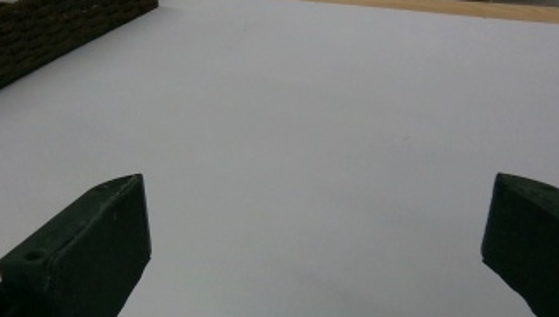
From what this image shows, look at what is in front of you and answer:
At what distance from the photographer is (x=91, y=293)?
71 millimetres

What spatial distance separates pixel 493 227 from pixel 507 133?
0.671ft

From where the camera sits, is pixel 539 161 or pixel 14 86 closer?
pixel 539 161

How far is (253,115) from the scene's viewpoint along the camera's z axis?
0.312 meters

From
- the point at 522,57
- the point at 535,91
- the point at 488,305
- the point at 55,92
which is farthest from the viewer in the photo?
the point at 55,92

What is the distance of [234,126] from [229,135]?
11 mm

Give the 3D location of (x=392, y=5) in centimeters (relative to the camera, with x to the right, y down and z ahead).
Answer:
(14.8, -20.0, 48.5)

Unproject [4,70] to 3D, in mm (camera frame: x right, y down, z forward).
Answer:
(-300, -96, 405)

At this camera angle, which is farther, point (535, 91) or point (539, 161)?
point (535, 91)

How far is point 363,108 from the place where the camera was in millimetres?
298

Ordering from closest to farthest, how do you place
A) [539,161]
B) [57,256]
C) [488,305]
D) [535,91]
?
[57,256]
[488,305]
[539,161]
[535,91]

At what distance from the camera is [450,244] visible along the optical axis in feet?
0.645

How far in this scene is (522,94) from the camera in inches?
11.15

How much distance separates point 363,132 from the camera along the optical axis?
0.276 m

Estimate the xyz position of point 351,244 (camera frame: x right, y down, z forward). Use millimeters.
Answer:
(40, 48, 205)

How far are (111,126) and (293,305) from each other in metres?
0.235

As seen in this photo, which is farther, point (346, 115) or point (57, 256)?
point (346, 115)

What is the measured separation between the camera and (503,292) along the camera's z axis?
173mm

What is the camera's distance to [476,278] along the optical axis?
7.10 inches

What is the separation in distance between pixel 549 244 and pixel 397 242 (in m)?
0.135

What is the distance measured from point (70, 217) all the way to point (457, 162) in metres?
0.229

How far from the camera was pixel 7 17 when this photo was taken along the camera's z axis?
0.395 meters

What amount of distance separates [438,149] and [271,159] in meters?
0.116
